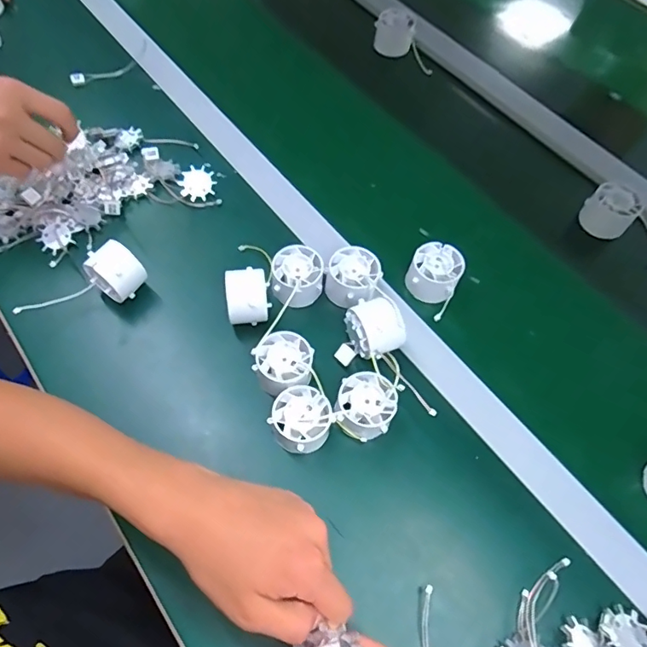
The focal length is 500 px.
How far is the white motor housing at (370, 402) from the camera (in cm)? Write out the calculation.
Opposite edges: (365, 371), (365, 441)
Physical span ≈ 6.2 cm
Span in the image = 441 − 371 = 70 px
Depth = focal length × physical span ÷ span in the image = 500 × 6.2 ÷ 70 = 44.3 cm
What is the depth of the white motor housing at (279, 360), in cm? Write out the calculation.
Opposite edges: (276, 331), (276, 396)
Physical span ≈ 5.9 cm
Span in the image = 396 − 331 = 65 px
Depth = focal length × physical span ÷ span in the image = 500 × 5.9 ÷ 65 = 45.4 cm
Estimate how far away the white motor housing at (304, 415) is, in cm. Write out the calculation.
Opposite edges: (300, 385), (300, 454)
Physical span ≈ 6.0 cm
Span in the image = 454 − 385 = 69 px
Depth = focal length × physical span ÷ span in the image = 500 × 6.0 ÷ 69 = 43.5 cm
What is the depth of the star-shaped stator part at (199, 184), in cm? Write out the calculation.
Opposite edges: (176, 182), (216, 182)
Physical span ≈ 4.5 cm
Span in the image = 216 − 176 = 40 px
Depth = focal length × physical span ÷ span in the image = 500 × 4.5 ÷ 40 = 56.2 cm
